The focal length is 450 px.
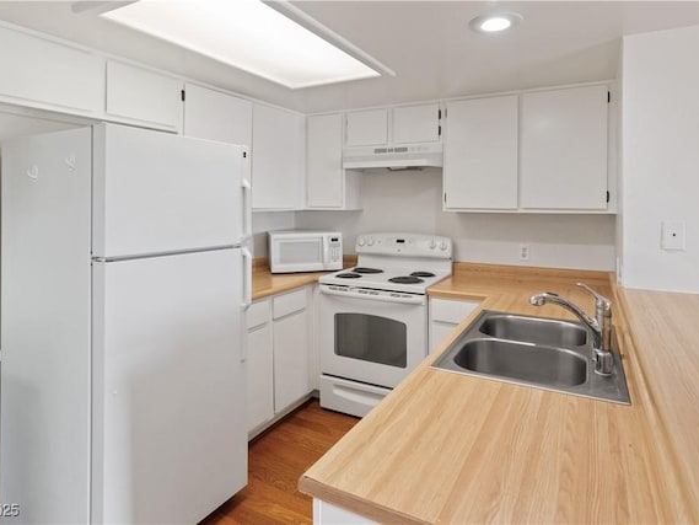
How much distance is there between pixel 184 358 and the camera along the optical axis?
186cm

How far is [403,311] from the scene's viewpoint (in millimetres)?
2812

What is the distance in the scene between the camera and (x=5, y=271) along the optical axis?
6.06 ft

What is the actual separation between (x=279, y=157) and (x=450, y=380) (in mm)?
2391

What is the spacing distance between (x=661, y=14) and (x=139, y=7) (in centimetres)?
198

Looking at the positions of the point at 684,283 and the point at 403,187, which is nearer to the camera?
the point at 684,283

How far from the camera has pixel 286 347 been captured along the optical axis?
115 inches

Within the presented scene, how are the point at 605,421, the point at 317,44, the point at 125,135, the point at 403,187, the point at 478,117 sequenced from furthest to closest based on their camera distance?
the point at 403,187, the point at 478,117, the point at 317,44, the point at 125,135, the point at 605,421

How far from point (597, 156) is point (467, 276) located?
110 centimetres

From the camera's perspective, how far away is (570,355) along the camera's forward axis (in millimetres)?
1630

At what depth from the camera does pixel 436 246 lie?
10.7ft

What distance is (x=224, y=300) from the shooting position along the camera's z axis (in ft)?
6.71

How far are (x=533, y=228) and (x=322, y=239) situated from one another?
149cm

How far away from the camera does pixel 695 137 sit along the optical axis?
5.97 ft

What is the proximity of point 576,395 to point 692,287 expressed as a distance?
105cm

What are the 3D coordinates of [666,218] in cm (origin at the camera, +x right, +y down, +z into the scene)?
(130, -18, 187)

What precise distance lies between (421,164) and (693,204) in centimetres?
156

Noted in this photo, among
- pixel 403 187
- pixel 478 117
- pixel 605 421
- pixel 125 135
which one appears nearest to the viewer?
pixel 605 421

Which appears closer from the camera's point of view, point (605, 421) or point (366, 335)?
point (605, 421)

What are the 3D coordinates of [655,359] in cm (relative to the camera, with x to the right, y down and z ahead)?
(76, 24, 114)

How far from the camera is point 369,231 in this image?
366cm

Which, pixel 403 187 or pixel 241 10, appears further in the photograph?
pixel 403 187

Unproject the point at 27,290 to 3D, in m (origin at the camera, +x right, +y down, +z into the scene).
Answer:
(-1.27, 0.11, 1.76)
